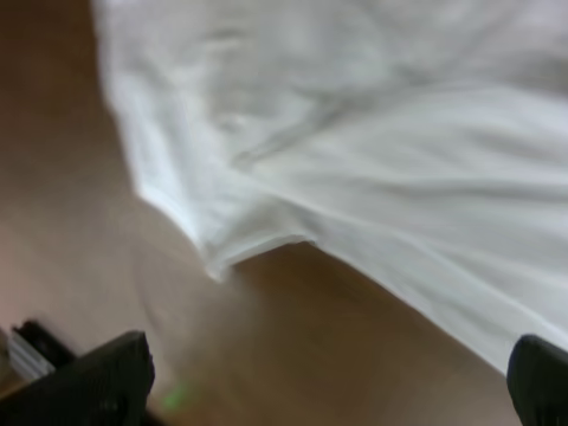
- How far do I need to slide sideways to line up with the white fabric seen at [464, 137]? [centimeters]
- Maybe 6.8 centimeters to the right.
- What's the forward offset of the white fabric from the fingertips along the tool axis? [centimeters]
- 12.4 centimeters in the pointing direction.
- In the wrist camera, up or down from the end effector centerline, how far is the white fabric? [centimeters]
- About 2.4 centimeters up.
